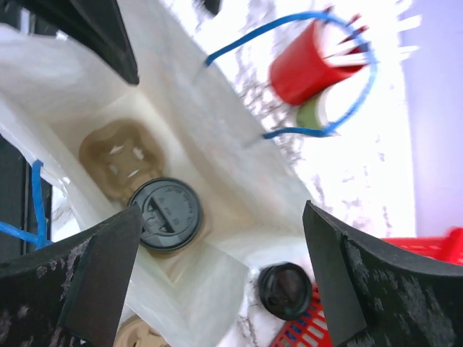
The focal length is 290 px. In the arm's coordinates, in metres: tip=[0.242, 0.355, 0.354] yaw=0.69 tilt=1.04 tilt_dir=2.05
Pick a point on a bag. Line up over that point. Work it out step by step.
Bag: pixel (207, 126)
Going straight down, the gripper lands at: (172, 213)
Error right in the picture ≈ 0.029 m
Error up in the picture ≈ 0.093 m
Picture right, in the arm's axes = (cos(yaw), sin(yaw)) = (cos(0.69), sin(0.69)) = (0.771, 0.637)
Picture up, in the arm's axes = (-sin(yaw), cos(yaw)) = (-0.637, 0.771)
Move = error right * picture right + error up * picture up = 0.029 * (0.771, 0.637) + 0.093 * (-0.637, 0.771) = (-0.037, 0.090) m
New position = tip + move = (0.242, 0.355) + (-0.037, 0.090) = (0.205, 0.445) m
Distance to move = sqrt((-0.037)^2 + 0.090^2) = 0.097 m
Lined up before moving (within 0.02 m)? 0.097 >= 0.02, so no
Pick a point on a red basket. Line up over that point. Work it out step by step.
Red basket: pixel (307, 332)
Going straight down, the gripper lands at: (172, 213)
Error right in the picture ≈ 0.219 m
Error up in the picture ≈ -0.186 m
Picture right, in the arm's axes = (cos(yaw), sin(yaw)) = (cos(0.69), sin(0.69)) = (0.771, 0.637)
Picture up, in the arm's axes = (-sin(yaw), cos(yaw)) = (-0.637, 0.771)
Move = error right * picture right + error up * picture up = 0.219 * (0.771, 0.637) + (-0.186) * (-0.637, 0.771) = (0.287, -0.004) m
New position = tip + move = (0.242, 0.355) + (0.287, -0.004) = (0.529, 0.351) m
Distance to move = sqrt(0.287^2 + (-0.004)^2) = 0.287 m
Lined up before moving (within 0.02 m)? 0.287 >= 0.02, so no
